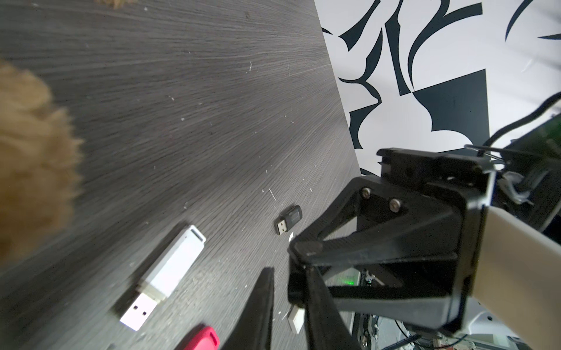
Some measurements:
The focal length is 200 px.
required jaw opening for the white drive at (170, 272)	19mm
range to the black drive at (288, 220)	229mm
